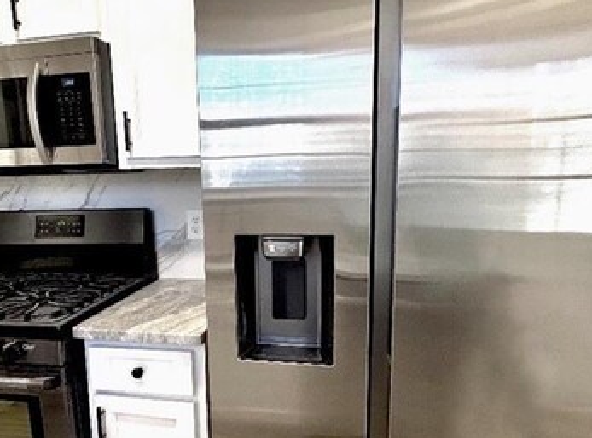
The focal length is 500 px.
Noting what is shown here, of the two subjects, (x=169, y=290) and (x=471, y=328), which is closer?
(x=471, y=328)

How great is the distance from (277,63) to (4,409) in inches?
53.6

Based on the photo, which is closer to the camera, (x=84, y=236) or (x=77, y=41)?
(x=77, y=41)

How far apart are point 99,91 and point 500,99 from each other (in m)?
1.25

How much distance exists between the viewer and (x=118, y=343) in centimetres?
146

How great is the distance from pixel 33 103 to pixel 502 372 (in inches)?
64.7

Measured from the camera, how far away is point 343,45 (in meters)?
1.17

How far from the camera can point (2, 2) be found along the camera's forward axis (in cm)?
169

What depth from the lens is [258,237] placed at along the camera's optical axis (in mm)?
1264

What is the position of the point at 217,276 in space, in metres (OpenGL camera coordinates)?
(-0.21, -0.15, -1.26)

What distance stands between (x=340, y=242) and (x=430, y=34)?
0.50 m

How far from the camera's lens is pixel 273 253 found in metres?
1.25

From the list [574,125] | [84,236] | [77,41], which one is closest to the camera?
[574,125]

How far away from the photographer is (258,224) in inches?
48.9

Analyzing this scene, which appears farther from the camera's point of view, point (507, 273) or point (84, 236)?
point (84, 236)

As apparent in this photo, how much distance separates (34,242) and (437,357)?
1743mm

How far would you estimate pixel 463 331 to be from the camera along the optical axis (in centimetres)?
120

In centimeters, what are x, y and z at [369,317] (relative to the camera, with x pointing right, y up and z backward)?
(18, -25, -125)

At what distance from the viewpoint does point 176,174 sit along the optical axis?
6.83 ft

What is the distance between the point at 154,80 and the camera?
1720 millimetres

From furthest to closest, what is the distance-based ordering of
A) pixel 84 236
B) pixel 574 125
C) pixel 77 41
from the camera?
1. pixel 84 236
2. pixel 77 41
3. pixel 574 125

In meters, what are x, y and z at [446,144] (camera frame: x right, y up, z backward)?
(0.33, 0.16, -1.16)

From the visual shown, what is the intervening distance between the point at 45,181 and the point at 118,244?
49 cm
